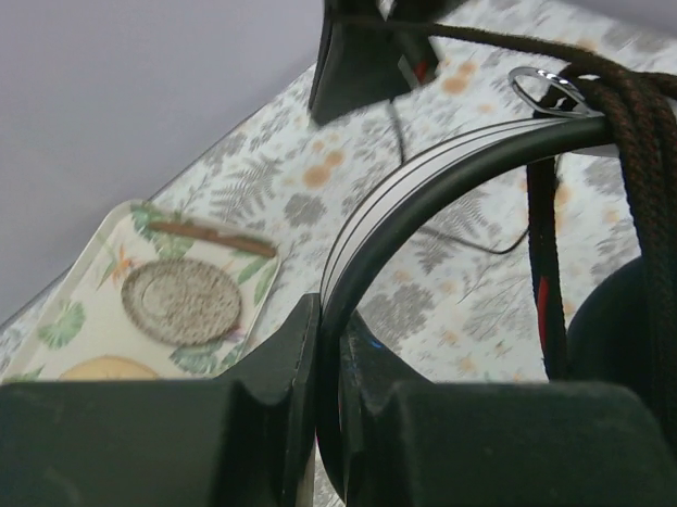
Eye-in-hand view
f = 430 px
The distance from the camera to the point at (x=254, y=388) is 7.3 cm.
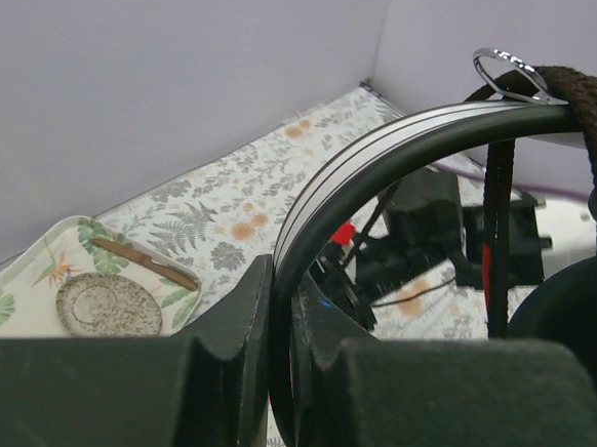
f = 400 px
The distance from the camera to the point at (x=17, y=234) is 66.7 cm.
